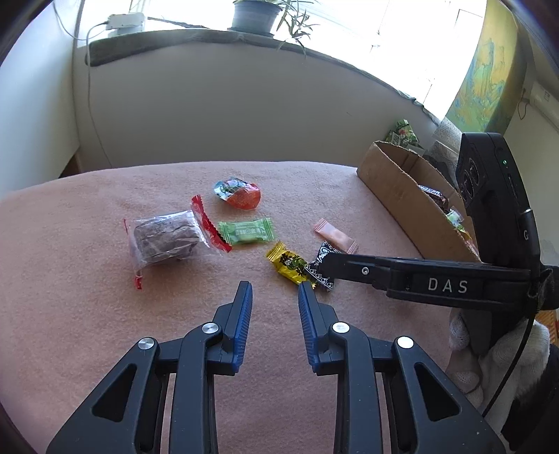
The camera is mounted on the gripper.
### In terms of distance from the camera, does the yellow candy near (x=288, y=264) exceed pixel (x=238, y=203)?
no

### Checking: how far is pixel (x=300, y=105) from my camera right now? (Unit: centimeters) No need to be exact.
61 centimeters

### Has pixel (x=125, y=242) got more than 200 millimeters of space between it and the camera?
no

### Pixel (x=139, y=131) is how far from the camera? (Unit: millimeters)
476 millimeters

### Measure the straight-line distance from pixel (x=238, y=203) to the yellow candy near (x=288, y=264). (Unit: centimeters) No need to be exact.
8 centimeters

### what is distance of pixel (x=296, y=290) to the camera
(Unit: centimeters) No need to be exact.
16 centimeters

